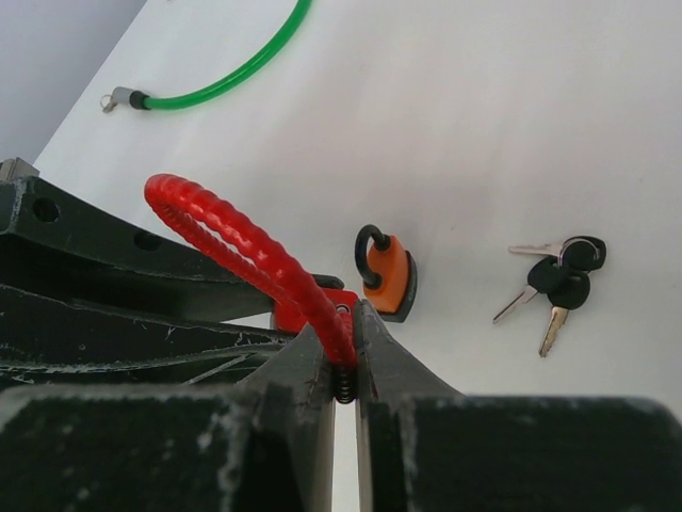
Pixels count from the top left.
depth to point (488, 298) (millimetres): 283
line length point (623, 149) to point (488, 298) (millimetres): 131
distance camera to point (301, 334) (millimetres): 113
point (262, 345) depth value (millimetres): 167
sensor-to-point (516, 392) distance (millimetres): 254
